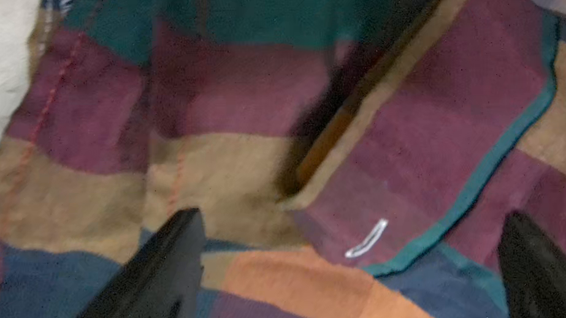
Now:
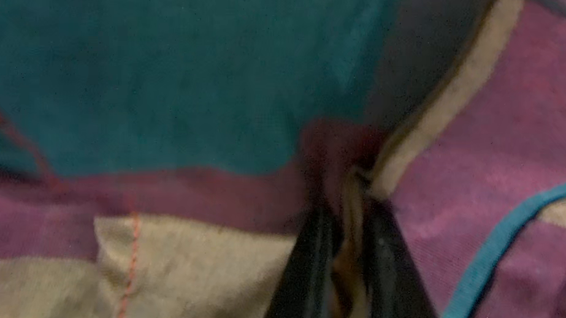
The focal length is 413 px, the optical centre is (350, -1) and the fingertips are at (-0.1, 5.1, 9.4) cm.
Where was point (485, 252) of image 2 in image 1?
[476, 178]
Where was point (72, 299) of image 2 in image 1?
[122, 204]
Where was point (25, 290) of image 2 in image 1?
[85, 195]
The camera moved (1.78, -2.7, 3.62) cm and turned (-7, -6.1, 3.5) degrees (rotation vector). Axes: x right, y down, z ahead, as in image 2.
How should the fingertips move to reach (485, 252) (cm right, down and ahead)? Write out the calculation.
In image 1: (476, 178)
Lens distortion: small
With the camera's turn undone = (476, 178) rotated by (7, 6.1, -3.5) degrees = (528, 117)
Parallax in y = 117 - 252 = -135 px
Pixels from centre = 117 - (-1) = 118 px
Depth = (focal length * move down - pixels from centre * move ahead) / parallax = (413 * (-2.7) - 118 * 3.62) / (-135) = (-1115.1 - 427.16) / (-135) = -1542.26 / (-135) = 11.4 cm
Right of the camera: about 3.8 cm
Down from the camera: about 6.5 cm
From the fingertips = (right, down, depth) - fingertips = (3.8, 6.5, 11.4) - (-0.1, 5.1, 9.4) = (3.9, 1.4, 2.0) cm
Is that point where the fingertips would close? no
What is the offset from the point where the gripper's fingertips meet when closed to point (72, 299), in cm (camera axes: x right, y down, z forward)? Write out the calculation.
In image 1: (122, 204)
Lens distortion: small
With the camera's turn undone = (122, 204) rotated by (7, 6.1, -3.5) degrees = (196, 147)
Parallax in y = 147 - 299 = -152 px
Pixels from centre = 147 - (-1) = 148 px
Depth = (focal length * move down - pixels from centre * move ahead) / parallax = (413 * (-2.7) - 148 * 3.62) / (-152) = (-1115.1 - 535.76) / (-152) = -1650.86 / (-152) = 10.9 cm
Right of the camera: about -7.3 cm
Down from the camera: about 7.5 cm
From the fingertips = (right, down, depth) - fingertips = (-7.3, 7.5, 10.9) - (-0.1, 5.1, 9.4) = (-7.2, 2.4, 1.5) cm
Is that point where the fingertips would close? no
